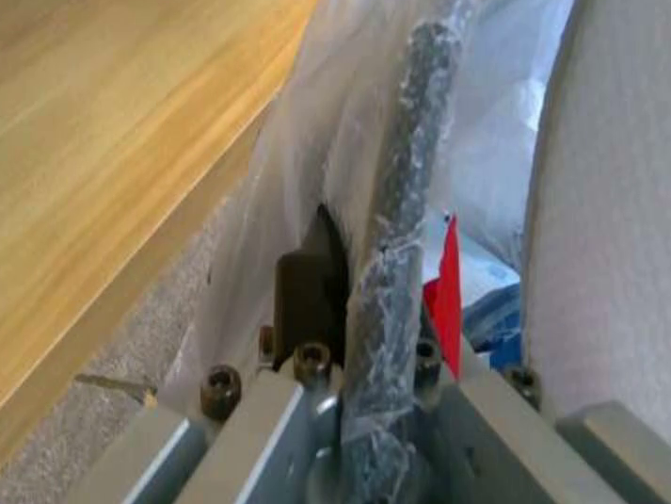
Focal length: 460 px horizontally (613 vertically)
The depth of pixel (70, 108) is 35.2 cm.
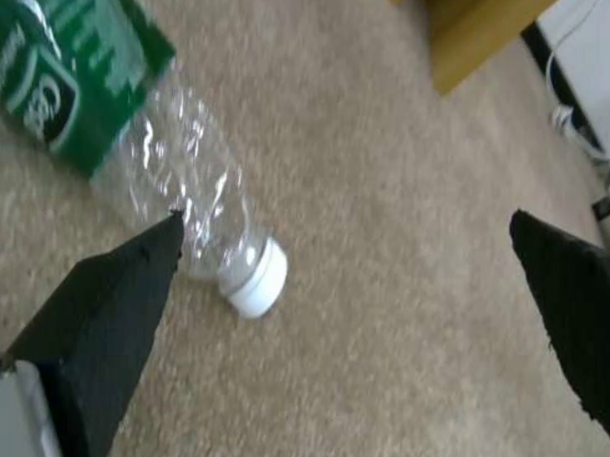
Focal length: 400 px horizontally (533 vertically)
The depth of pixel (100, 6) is 17.3 cm.
